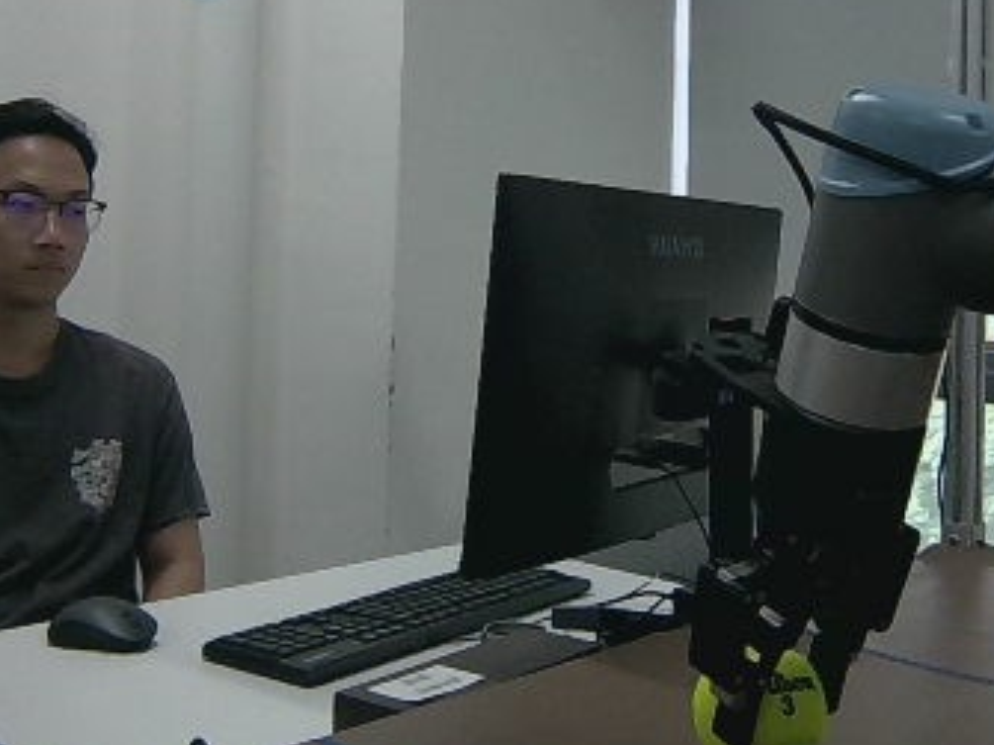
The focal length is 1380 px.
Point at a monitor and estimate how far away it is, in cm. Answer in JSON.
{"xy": [612, 277], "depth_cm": 118.0}
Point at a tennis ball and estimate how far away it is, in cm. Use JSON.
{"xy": [790, 731], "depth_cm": 67.9}
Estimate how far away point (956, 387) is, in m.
1.36
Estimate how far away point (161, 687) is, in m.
1.19
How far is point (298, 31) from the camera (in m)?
2.54
